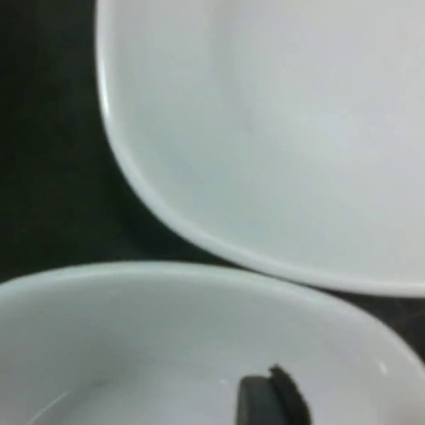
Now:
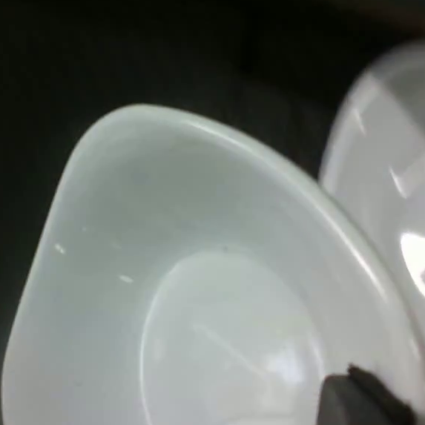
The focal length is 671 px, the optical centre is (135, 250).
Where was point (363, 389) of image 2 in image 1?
on the gripper
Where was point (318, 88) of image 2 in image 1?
out of view
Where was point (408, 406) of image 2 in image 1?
on the gripper
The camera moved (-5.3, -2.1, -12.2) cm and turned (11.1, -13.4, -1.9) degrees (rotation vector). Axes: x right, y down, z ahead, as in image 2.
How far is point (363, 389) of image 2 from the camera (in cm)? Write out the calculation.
Same point in image 1: it moves with the camera, so can't triangulate
Depth: about 10.3 cm
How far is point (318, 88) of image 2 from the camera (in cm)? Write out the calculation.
Same point in image 1: out of view, so can't triangulate
Depth: about 30.2 cm
